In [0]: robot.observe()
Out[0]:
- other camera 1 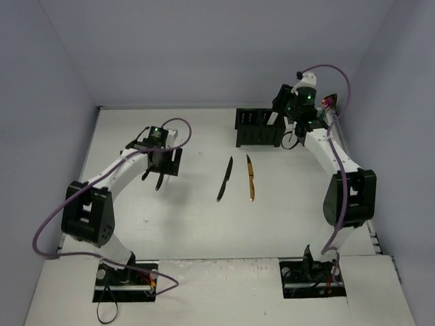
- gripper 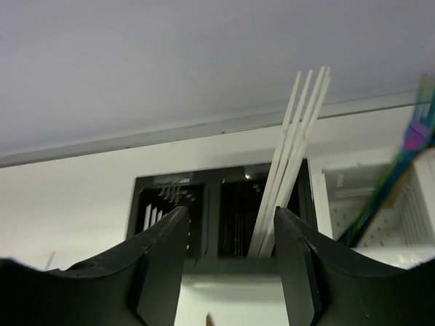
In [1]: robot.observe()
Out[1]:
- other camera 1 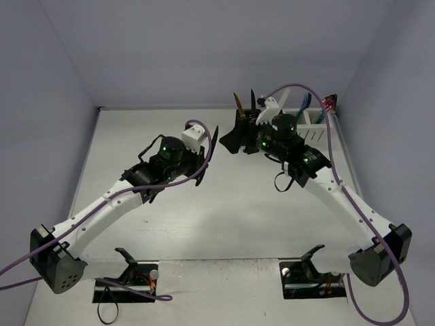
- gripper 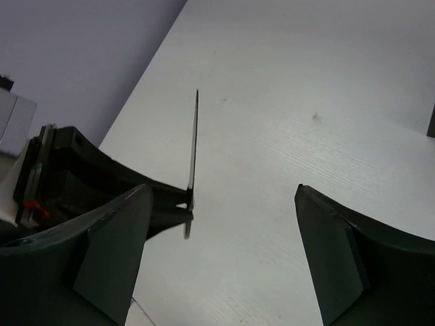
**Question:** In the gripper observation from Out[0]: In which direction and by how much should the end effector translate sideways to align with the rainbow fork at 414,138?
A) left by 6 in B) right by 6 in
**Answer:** B)

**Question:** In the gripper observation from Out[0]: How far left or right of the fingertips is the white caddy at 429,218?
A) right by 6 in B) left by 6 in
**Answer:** A)

